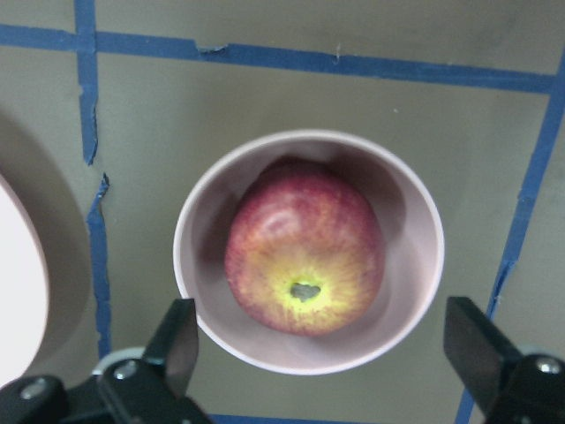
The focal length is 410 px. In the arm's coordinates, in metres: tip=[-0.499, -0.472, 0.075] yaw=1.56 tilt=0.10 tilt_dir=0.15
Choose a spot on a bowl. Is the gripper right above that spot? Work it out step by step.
Bowl: pixel (401, 200)
Spot straight below the gripper: (317, 294)
Error right in the image: about 0.046 m
Error up in the image: about 0.025 m
Image right, in the arm's axes = (cos(yaw), sin(yaw)) = (cos(1.56), sin(1.56)) = (0.011, 1.000)
Image up, in the arm's axes = (-sin(yaw), cos(yaw)) = (-1.000, 0.011)
Move = error right * image right + error up * image up = 0.046 * (0.011, 1.000) + 0.025 * (-1.000, 0.011) = (-0.024, 0.046) m
Target = tip + move = (-0.499, -0.472) + (-0.024, 0.046) = (-0.523, -0.426) m
Distance to move = sqrt((-0.024)^2 + 0.046^2) = 0.052 m
Lined up (within 0.02 m)? 0.052 >= 0.02, so no
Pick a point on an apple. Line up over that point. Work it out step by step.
Apple: pixel (305, 256)
Spot straight below the gripper: (317, 294)
Error right in the image: about -0.004 m
Error up in the image: about 0.017 m
Image right, in the arm's axes = (cos(yaw), sin(yaw)) = (cos(1.56), sin(1.56)) = (0.011, 1.000)
Image up, in the arm's axes = (-sin(yaw), cos(yaw)) = (-1.000, 0.011)
Move = error right * image right + error up * image up = -0.004 * (0.011, 1.000) + 0.017 * (-1.000, 0.011) = (-0.017, -0.004) m
Target = tip + move = (-0.499, -0.472) + (-0.017, -0.004) = (-0.516, -0.476) m
Distance to move = sqrt((-0.017)^2 + (-0.004)^2) = 0.017 m
Lined up already (within 0.02 m)? 0.017 < 0.02, so yes
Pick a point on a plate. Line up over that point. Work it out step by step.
Plate: pixel (24, 284)
Spot straight below the gripper: (317, 294)
Error right in the image: about -0.164 m
Error up in the image: about -0.023 m (measured parallel to the ground, though from here the point appears above the landing spot)
Image right, in the arm's axes = (cos(yaw), sin(yaw)) = (cos(1.56), sin(1.56)) = (0.011, 1.000)
Image up, in the arm's axes = (-sin(yaw), cos(yaw)) = (-1.000, 0.011)
Move = error right * image right + error up * image up = -0.164 * (0.011, 1.000) + (-0.023) * (-1.000, 0.011) = (0.021, -0.164) m
Target = tip + move = (-0.499, -0.472) + (0.021, -0.164) = (-0.478, -0.636) m
Distance to move = sqrt(0.021^2 + (-0.164)^2) = 0.165 m
Lined up already (within 0.02 m)? 0.165 >= 0.02, so no
